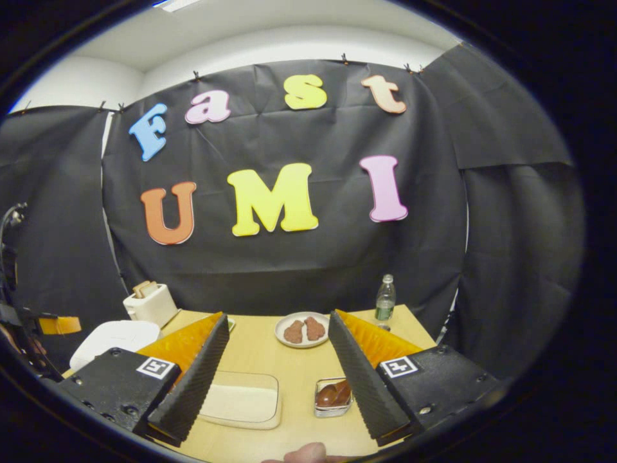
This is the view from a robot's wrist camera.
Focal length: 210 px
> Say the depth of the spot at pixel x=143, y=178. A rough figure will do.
about 71 cm
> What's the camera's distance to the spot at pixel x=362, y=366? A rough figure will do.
about 7 cm
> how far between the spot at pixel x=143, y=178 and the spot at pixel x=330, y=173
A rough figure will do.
about 87 cm
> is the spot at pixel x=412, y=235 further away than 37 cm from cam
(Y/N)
Y
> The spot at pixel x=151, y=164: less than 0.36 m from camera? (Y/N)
N
